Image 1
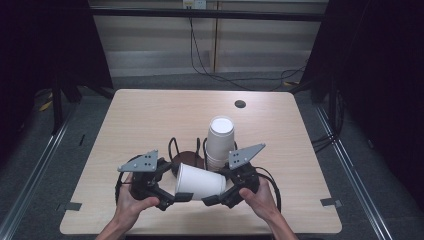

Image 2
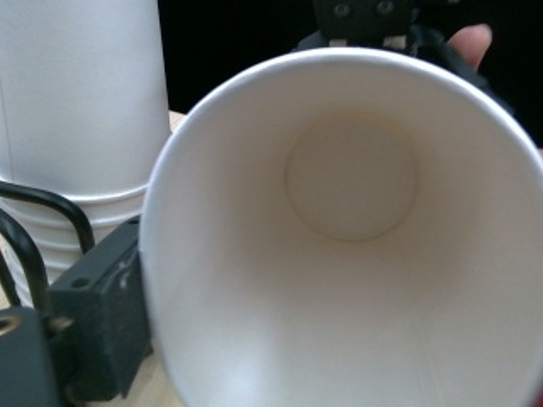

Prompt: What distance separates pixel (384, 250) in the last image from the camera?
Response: 5.7 inches

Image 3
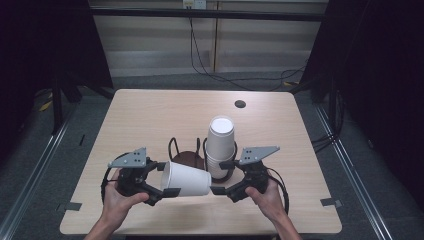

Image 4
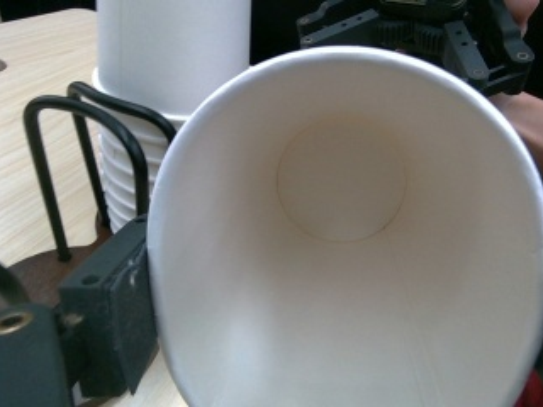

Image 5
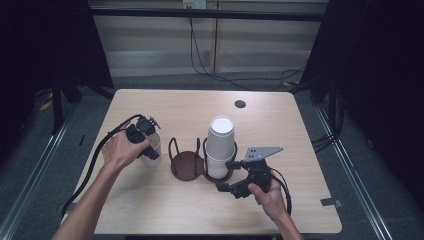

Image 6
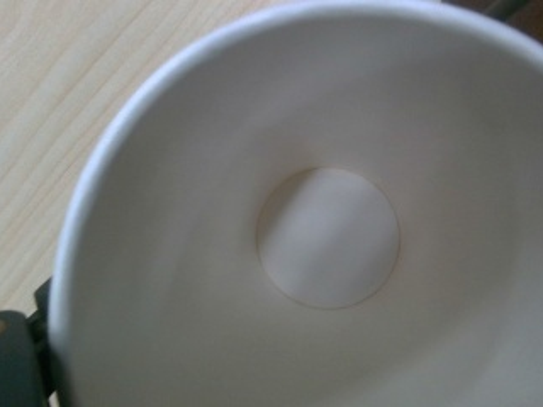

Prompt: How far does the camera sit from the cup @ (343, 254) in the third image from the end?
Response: 5.7 inches

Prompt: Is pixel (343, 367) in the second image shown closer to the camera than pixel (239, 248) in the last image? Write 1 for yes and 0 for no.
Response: 1

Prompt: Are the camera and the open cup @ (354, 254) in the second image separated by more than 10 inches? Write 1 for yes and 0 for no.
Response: 0

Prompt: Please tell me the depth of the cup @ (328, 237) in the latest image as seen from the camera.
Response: 6.0 inches

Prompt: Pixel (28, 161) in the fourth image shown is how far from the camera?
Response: 12.9 inches

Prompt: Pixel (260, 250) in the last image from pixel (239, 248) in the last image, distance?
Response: 0.8 inches

